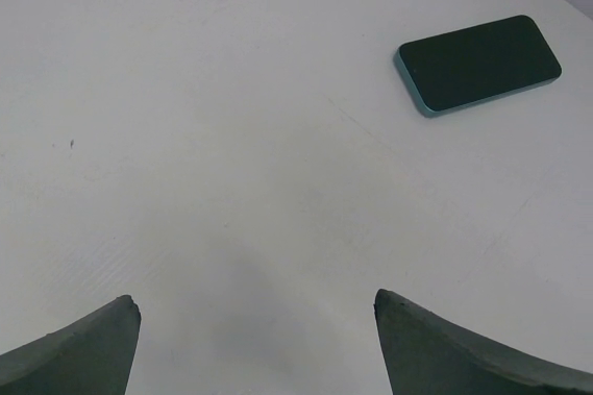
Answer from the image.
How far away from the fingertips is the phone at <466, 67>?
Answer: 32.6 centimeters
